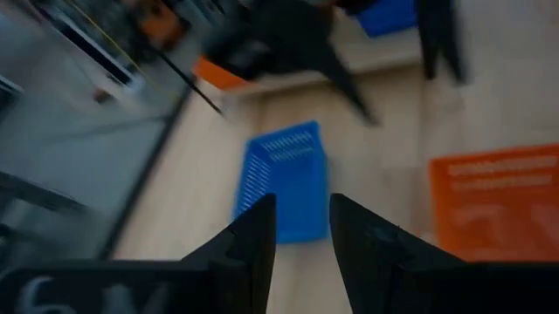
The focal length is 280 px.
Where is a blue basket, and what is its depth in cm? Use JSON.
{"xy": [284, 166], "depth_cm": 43.1}
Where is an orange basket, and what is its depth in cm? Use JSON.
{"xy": [495, 187], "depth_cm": 27.3}
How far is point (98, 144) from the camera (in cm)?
306.5
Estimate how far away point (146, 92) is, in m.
3.176
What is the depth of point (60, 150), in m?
3.506
